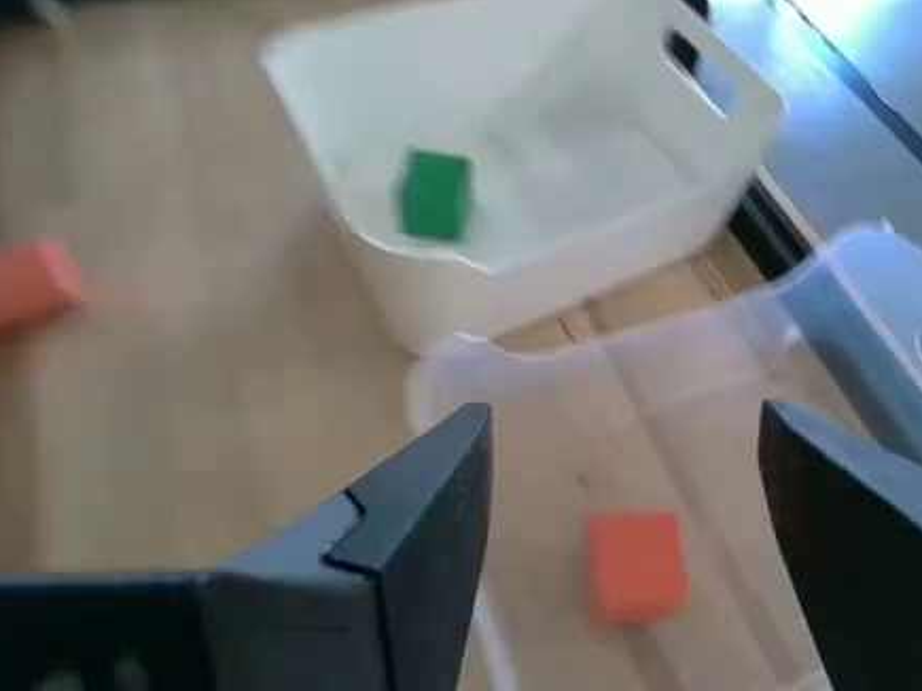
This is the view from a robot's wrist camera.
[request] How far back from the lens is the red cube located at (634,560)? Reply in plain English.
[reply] The camera sees the red cube located at (634,560) at a depth of 0.230m.
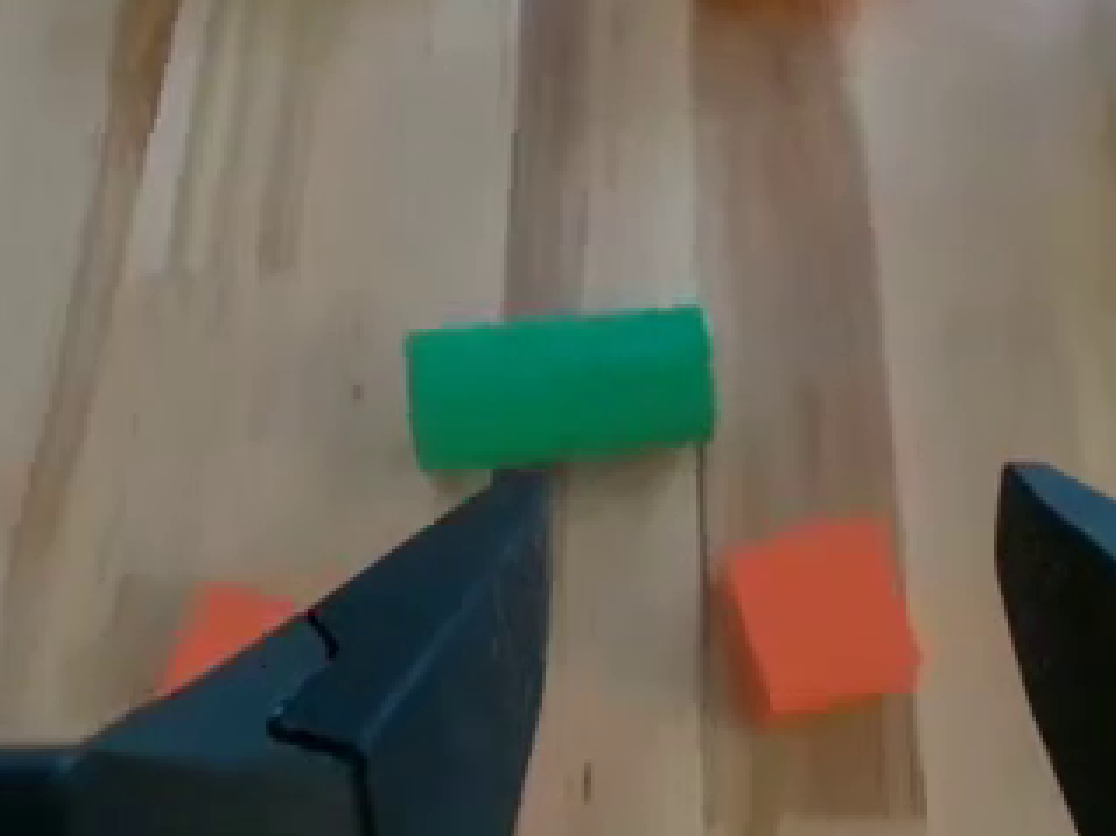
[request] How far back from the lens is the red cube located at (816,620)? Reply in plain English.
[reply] The camera sees the red cube located at (816,620) at a depth of 0.209m.
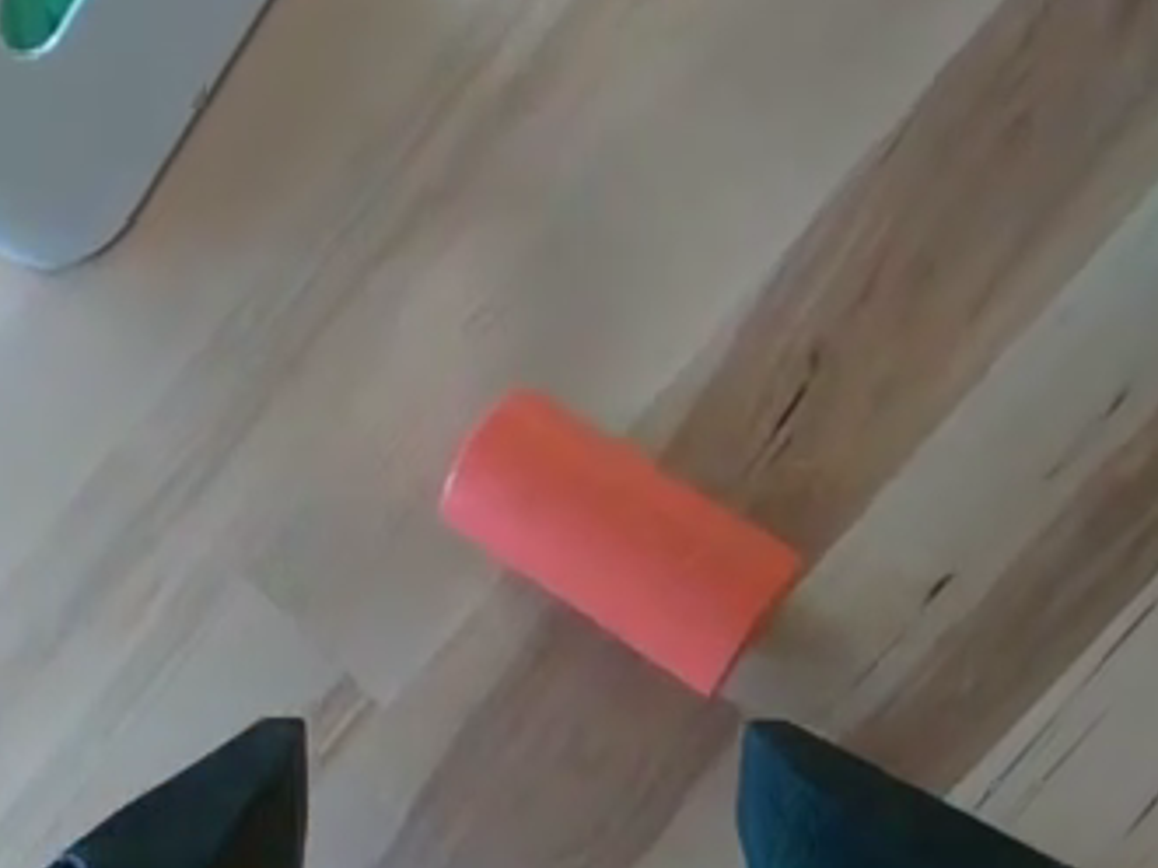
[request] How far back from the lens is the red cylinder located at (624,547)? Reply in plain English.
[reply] The camera sees the red cylinder located at (624,547) at a depth of 0.198m.
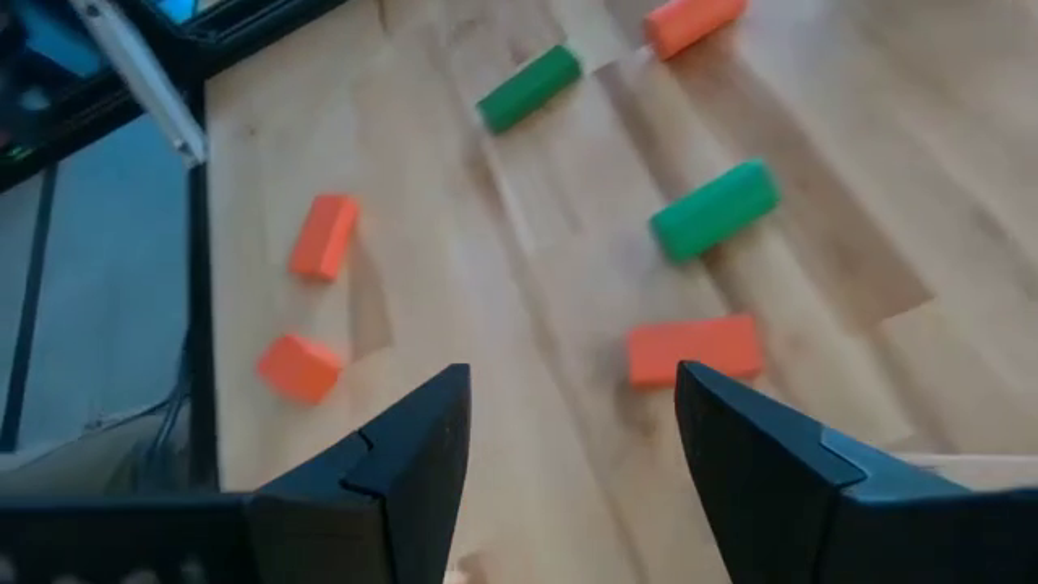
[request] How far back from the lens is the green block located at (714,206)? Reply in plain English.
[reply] The camera sees the green block located at (714,206) at a depth of 0.271m.
